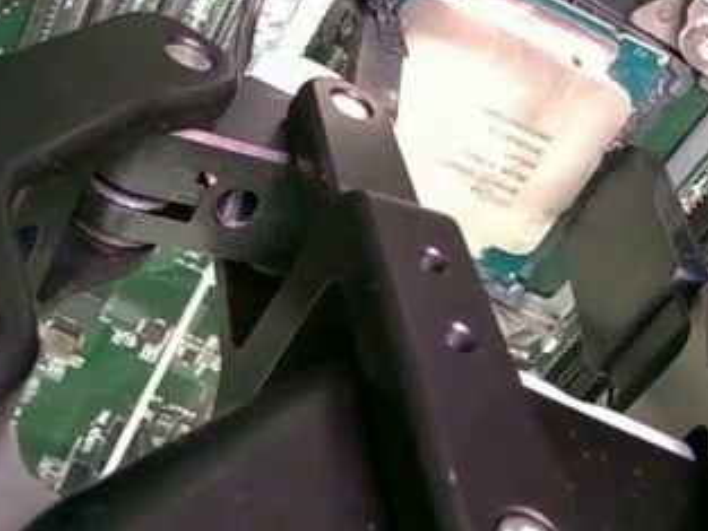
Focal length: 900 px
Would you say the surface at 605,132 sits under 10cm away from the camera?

No

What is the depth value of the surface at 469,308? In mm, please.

85mm

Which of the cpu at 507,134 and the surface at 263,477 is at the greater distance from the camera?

The cpu at 507,134

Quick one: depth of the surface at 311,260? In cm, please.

9.8cm

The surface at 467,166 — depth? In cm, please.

15.6cm

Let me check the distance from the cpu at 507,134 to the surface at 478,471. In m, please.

0.093m

